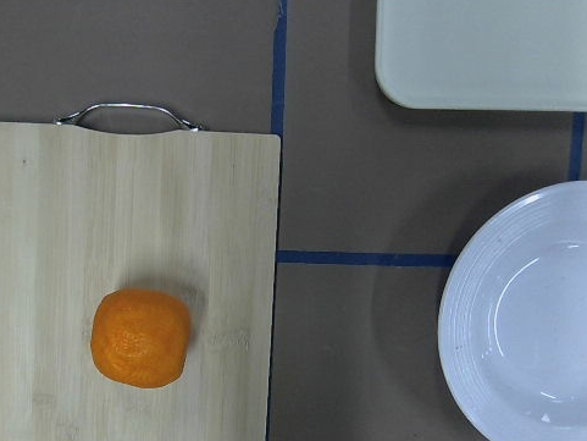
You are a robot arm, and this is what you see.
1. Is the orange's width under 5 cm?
no
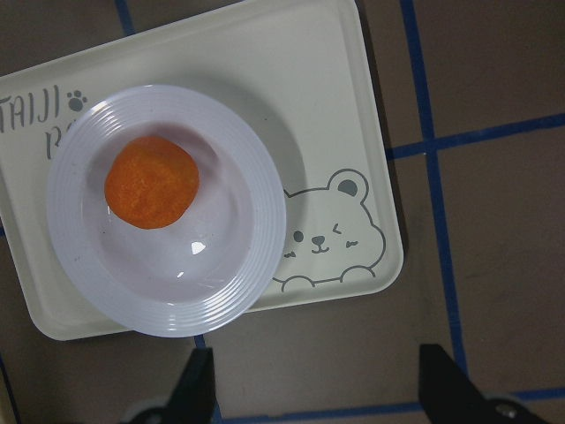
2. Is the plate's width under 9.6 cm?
no
